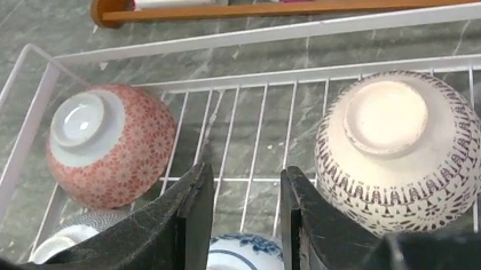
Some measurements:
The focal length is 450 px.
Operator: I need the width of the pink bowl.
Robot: For the pink bowl, the width is 4.1 inches.
